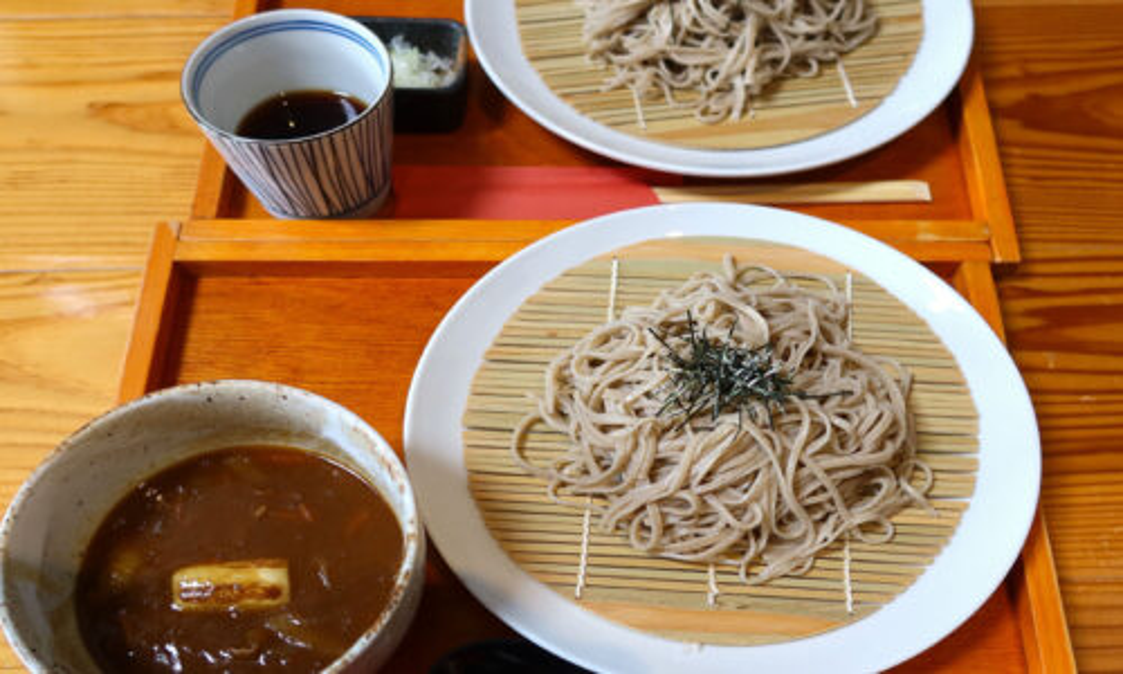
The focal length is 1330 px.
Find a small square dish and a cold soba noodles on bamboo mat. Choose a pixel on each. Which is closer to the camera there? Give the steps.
Small square dish: pixel (425, 43), depth ≈ 61.8 cm
Cold soba noodles on bamboo mat: pixel (731, 475), depth ≈ 50.7 cm
Compare the depths: 50.7 < 61.8
Closer: cold soba noodles on bamboo mat
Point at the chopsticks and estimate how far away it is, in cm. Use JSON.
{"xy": [800, 192], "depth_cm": 58.9}
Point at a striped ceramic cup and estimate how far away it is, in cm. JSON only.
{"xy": [297, 68], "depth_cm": 57.6}
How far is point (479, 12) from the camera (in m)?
0.630
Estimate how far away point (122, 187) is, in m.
0.606
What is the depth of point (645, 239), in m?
0.561
